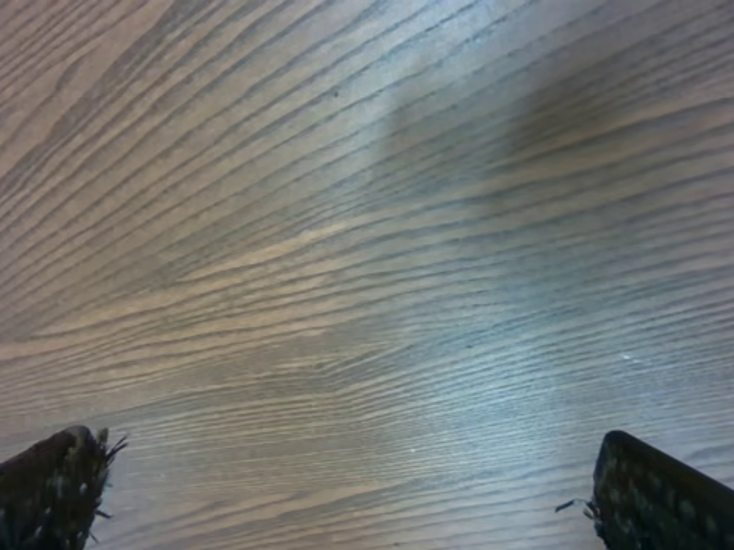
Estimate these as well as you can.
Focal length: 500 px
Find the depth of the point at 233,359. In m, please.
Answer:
roughly 0.293 meters
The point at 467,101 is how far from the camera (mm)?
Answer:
roughly 201 millimeters
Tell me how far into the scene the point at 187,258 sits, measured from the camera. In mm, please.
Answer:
roughly 270 millimeters
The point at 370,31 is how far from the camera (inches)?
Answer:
roughly 7.8 inches
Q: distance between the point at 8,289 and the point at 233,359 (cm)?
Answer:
roughly 16.3 centimeters
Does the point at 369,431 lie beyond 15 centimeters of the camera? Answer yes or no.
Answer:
yes
